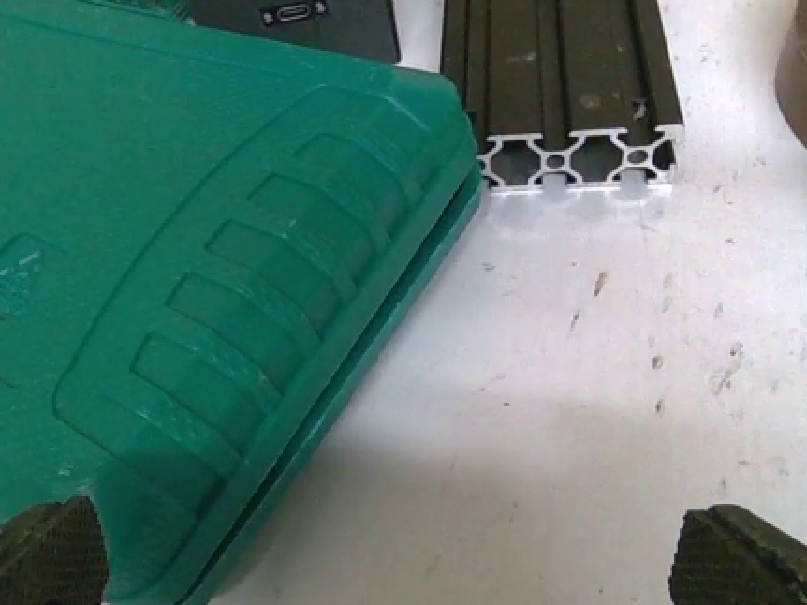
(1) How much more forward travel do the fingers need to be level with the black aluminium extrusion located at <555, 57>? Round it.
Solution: around 0.13 m
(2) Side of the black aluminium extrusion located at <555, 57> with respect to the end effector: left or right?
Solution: right
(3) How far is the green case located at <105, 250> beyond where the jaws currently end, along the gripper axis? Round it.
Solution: around 0.06 m
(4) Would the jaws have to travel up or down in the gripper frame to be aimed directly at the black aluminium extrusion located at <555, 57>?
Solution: up
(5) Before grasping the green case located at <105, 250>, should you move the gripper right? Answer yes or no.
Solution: no
